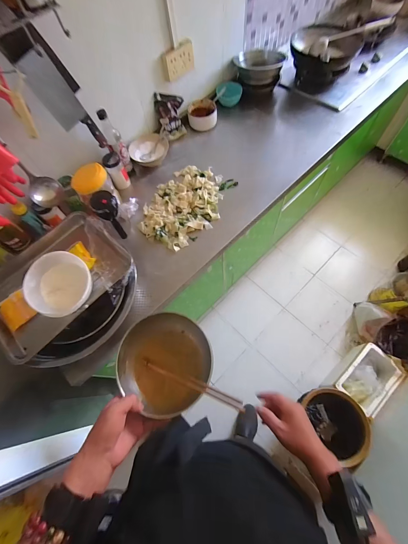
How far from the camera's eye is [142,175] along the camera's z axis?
1.06m

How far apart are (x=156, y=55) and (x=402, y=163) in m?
1.87

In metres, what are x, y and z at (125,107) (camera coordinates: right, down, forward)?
(-0.279, -0.587, 0.882)

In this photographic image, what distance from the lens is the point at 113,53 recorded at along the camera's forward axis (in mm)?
758

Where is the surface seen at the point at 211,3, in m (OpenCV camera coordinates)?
(0.026, -0.946, 0.874)

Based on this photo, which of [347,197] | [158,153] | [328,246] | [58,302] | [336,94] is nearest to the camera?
[58,302]

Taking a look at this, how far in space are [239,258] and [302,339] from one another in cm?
60.7

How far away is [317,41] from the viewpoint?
3.521 feet

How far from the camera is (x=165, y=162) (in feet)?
3.44

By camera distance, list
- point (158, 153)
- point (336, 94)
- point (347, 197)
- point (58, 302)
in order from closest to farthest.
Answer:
point (58, 302)
point (158, 153)
point (336, 94)
point (347, 197)

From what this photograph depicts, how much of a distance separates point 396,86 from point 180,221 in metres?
1.12

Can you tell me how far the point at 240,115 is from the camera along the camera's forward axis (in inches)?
44.98

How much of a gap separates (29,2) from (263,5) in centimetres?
97.2

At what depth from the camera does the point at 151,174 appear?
3.380ft

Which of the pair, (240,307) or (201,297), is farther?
(240,307)

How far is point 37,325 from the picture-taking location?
659 millimetres

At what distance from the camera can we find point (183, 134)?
109.1 cm

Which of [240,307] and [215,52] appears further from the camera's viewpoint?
[240,307]

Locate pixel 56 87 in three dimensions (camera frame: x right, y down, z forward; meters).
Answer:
(-0.377, -0.471, 0.633)

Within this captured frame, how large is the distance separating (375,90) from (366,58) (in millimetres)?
231

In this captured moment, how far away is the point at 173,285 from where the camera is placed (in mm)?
856

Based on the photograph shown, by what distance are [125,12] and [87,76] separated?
0.22m

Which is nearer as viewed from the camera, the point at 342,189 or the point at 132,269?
the point at 132,269
